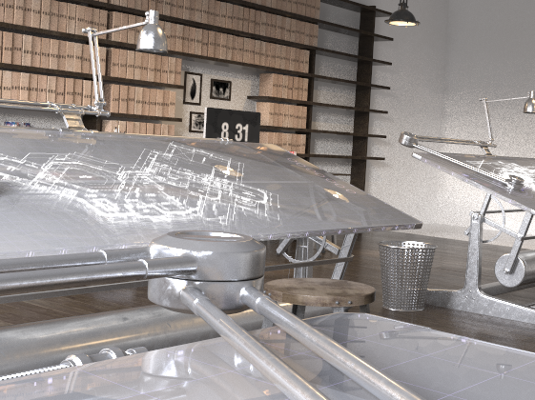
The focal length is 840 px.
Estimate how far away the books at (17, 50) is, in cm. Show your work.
Edge pixels: (18, 33), (16, 64)
True size ~ 21.7 cm
Apparent size = sqrt((18 - 16)**2 + (64 - 33)**2) = 31 px
Distance = focal length * true size / apparent size = 840 * 21.7 / 31 = 588.0 cm
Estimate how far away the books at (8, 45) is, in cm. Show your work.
Edge pixels: (8, 31), (6, 63)
True size ~ 21.6 cm
Apparent size = sqrt((8 - 6)**2 + (63 - 31)**2) = 32 px
Distance = focal length * true size / apparent size = 840 * 21.6 / 32 = 567.0 cm
